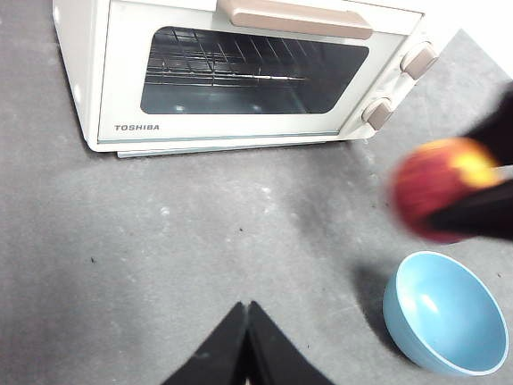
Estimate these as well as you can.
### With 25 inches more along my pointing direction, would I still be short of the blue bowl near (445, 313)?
No

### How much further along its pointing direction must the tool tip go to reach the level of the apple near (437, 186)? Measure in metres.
0.137 metres

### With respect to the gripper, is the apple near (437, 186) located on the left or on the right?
Right

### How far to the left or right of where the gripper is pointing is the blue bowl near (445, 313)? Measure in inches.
Right by 8.1 inches

